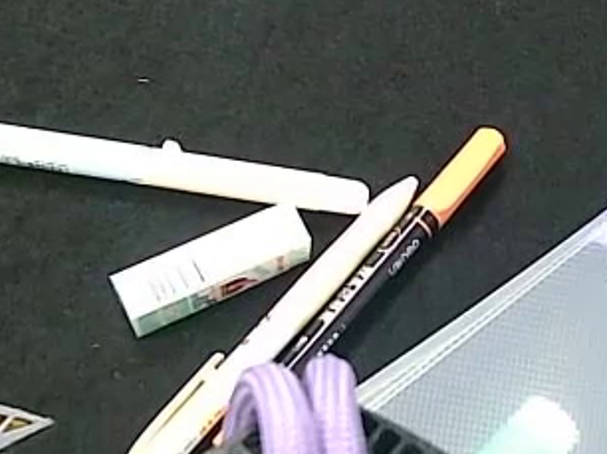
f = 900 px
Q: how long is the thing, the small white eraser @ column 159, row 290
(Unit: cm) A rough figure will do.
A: 6 cm
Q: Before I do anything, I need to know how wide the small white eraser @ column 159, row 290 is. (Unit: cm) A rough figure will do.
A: 2 cm
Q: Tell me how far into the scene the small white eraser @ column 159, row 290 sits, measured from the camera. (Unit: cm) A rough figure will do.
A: 27 cm
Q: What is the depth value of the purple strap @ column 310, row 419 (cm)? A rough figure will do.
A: 12 cm
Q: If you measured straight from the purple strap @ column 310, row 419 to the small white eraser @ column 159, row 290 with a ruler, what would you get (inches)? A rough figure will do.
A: 6 in
